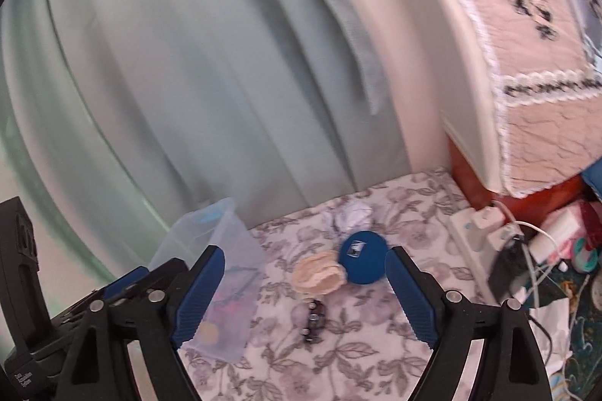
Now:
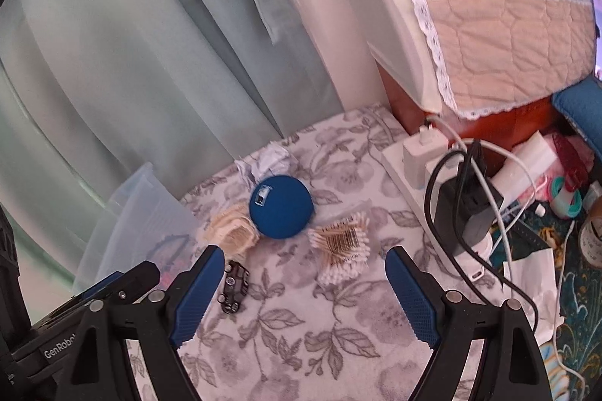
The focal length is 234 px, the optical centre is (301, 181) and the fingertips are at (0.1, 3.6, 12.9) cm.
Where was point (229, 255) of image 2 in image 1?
[312, 295]
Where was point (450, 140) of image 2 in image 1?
[506, 216]
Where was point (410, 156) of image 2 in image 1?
[476, 228]
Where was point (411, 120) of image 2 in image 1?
[470, 188]
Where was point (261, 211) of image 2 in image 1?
[352, 262]
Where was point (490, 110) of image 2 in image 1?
[535, 189]
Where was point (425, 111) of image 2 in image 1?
[488, 190]
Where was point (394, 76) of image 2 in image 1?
[464, 154]
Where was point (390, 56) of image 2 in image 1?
[466, 140]
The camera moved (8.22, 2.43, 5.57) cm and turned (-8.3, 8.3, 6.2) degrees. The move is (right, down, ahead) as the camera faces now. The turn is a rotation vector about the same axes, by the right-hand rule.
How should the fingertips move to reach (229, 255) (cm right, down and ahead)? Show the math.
Same point in image 1: (312, 295)
Lens distortion: too large to triangulate
Depth ≈ 30.1 cm
Right of the camera ≈ -9.9 cm
Down from the camera ≈ 10.2 cm
Offset = (right, down, depth) − fingertips = (-9.9, 10.2, 30.1) − (0.1, 3.6, 12.9) = (-10.0, 6.6, 17.2) cm
Would the fingertips close on that exact spot? no
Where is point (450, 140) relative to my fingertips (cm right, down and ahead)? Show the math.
Same point in image 1: (506, 216)
Lens distortion: too large to triangulate
Depth ≈ 19.7 cm
Right of the camera ≈ 15.0 cm
Down from the camera ≈ -4.1 cm
Offset = (right, down, depth) − fingertips = (15.0, -4.1, 19.7) − (0.1, 3.6, 12.9) = (14.9, -7.7, 6.8) cm
Would the fingertips close on that exact spot? no
